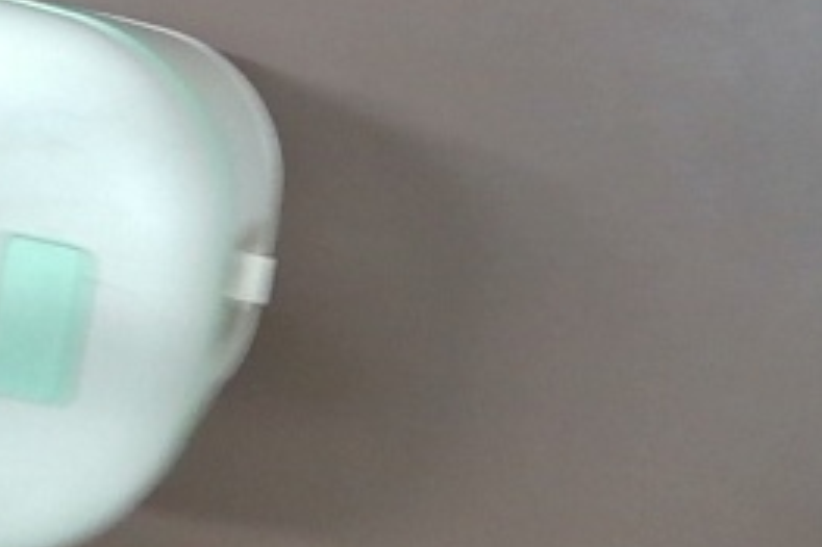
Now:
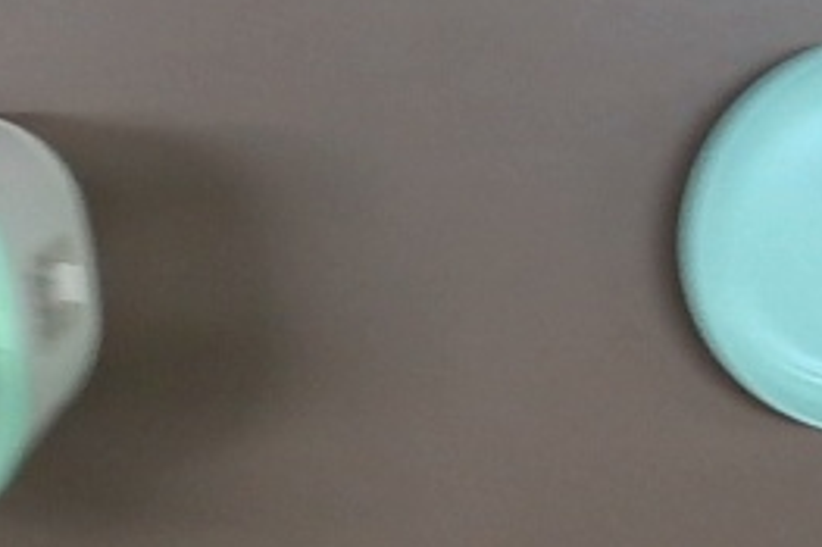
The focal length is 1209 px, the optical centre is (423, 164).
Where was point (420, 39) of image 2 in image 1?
[733, 117]
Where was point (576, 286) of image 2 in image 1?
[819, 462]
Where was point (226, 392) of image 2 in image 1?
[367, 457]
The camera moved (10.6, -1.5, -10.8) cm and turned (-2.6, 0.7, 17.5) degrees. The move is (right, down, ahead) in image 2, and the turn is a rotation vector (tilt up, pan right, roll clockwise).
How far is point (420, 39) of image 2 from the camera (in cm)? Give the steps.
Match in image 1: (733, 117)
Lens distortion: small
Without the rotation = (733, 117) rotated by (2.6, -0.7, -17.5) degrees = (682, -26)
Parallax in x = 682 - 420 = 262 px
Pixels from centre = 682 - 423 = 259 px
Depth = (focal length * move right - pixels from centre * move ahead) / parallax = (1209 * 10.6 - 259 * (-10.8)) / 262 = (12815.4 - (-2797.2)) / 262 = 15612.6 / 262 = 59.6 cm
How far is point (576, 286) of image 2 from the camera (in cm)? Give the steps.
Match in image 1: (819, 462)
Lens distortion: small
Without the rotation = (819, 462) rotated by (2.6, -0.7, -17.5) degrees = (862, 276)
Parallax in x = 862 - 576 = 286 px
Pixels from centre = 862 - 423 = 439 px
Depth = (focal length * move right - pixels from centre * move ahead) / parallax = (1209 * 10.6 - 439 * (-10.8)) / 286 = (12815.4 - (-4741.2)) / 286 = 17556.6 / 286 = 61.4 cm
